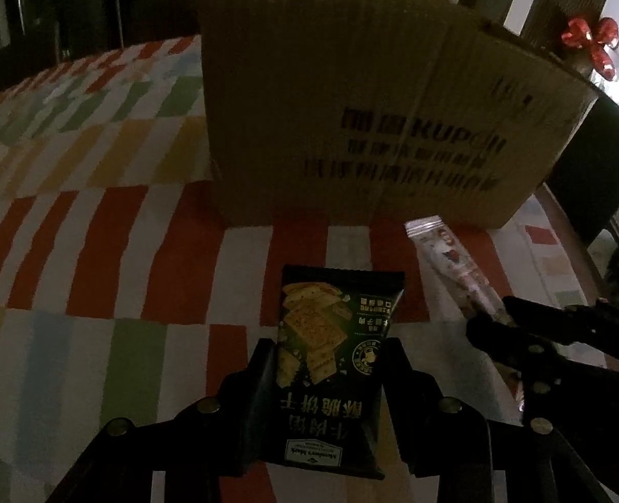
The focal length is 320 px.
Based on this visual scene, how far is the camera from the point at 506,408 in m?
0.151

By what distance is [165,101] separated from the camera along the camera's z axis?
1.031 ft

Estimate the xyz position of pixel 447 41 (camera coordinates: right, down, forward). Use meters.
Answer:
(0.059, -0.095, 0.108)

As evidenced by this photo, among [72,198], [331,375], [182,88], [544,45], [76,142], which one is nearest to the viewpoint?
[331,375]

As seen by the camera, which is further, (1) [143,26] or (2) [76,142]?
(1) [143,26]

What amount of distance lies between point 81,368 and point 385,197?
0.719ft

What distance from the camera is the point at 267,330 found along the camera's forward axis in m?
0.172

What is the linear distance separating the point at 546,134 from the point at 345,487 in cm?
23.5

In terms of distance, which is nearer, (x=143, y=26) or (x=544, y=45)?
(x=143, y=26)

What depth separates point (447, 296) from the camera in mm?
197

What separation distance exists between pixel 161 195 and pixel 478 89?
0.737 ft

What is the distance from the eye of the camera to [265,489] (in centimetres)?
12.1

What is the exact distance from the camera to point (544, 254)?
0.760ft

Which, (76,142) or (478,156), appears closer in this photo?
(478,156)

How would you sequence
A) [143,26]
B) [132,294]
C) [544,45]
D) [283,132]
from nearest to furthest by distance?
[283,132]
[132,294]
[143,26]
[544,45]

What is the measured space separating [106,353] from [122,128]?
247mm

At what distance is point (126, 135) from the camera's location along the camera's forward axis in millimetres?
271

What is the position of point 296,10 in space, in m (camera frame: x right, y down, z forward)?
(-0.007, -0.095, 0.098)

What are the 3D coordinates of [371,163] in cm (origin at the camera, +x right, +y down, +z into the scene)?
(3.4, -5.0, 17.2)

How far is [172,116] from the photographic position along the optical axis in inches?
11.58

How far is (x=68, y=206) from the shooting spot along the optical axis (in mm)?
212

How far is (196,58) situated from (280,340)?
1.533ft

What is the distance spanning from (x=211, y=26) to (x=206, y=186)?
0.477 feet
